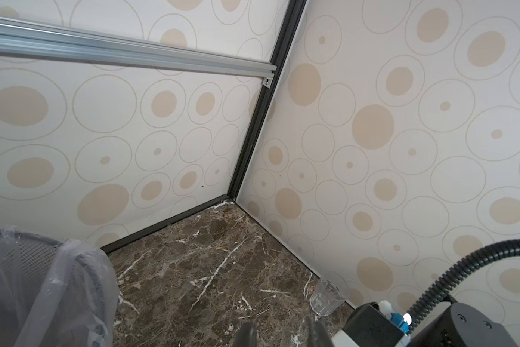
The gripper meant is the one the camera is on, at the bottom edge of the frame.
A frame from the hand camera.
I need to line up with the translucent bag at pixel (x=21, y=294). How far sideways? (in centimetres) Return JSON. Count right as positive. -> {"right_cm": -30.8}
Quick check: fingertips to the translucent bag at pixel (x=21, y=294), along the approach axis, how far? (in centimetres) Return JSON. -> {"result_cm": 15.2}
